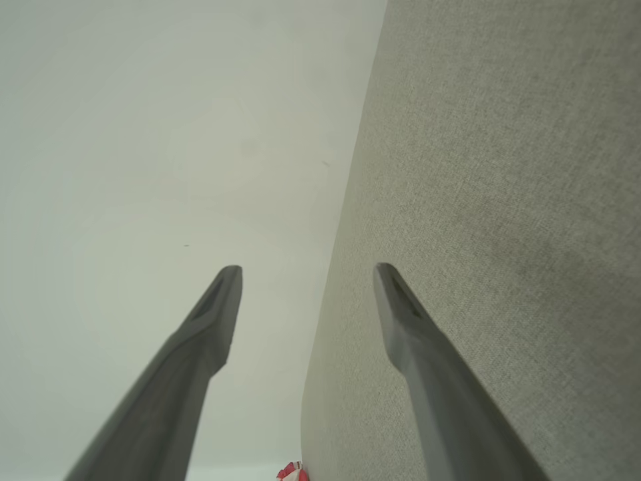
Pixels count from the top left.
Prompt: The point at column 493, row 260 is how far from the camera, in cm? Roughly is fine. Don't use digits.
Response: Sixteen centimetres

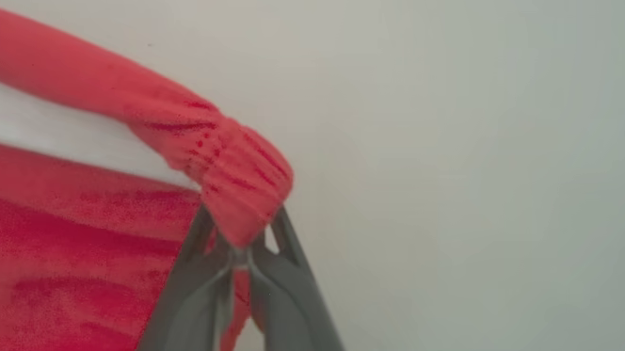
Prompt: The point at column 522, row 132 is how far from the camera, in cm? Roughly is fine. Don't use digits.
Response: Thirty-three centimetres

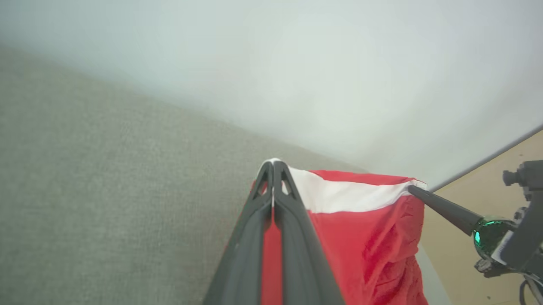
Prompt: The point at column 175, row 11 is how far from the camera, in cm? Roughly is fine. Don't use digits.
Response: Thirty-six centimetres

